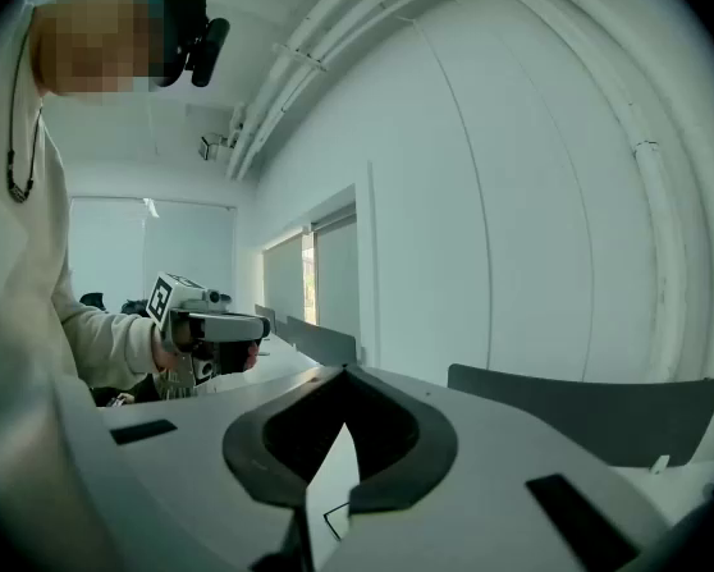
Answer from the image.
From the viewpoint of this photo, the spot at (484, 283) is 1.9 feet away.
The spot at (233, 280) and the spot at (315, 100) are 7.6 feet apart.
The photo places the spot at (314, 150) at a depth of 4.2 feet.
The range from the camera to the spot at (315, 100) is 4.2 feet.
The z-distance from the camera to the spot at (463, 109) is 1.7 feet.
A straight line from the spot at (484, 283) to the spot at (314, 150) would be 4.8 feet long.
